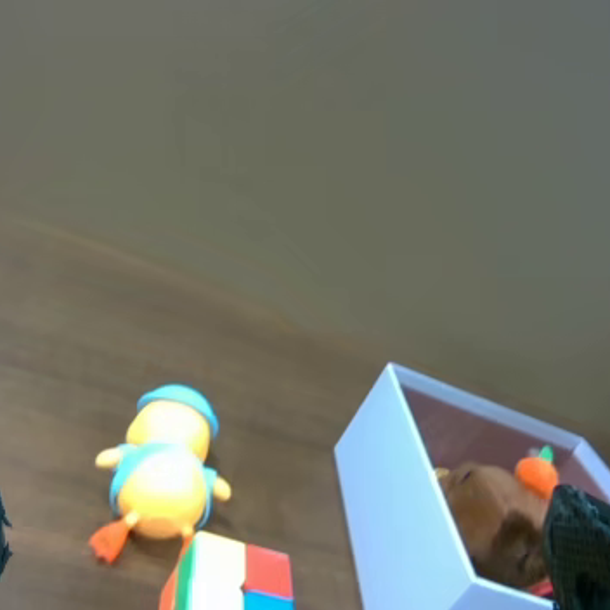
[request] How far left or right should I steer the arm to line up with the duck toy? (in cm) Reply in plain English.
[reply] 5.9 cm left, roughly.
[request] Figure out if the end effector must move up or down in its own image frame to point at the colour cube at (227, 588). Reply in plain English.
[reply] Move down in the image.
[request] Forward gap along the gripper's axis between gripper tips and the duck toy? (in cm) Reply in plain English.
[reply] The duck toy is 15.6 cm ahead.
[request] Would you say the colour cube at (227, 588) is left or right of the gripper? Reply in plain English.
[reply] Left for the colour cube at (227, 588).
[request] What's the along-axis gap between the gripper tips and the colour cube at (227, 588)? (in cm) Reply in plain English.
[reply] Still 9.9 cm.
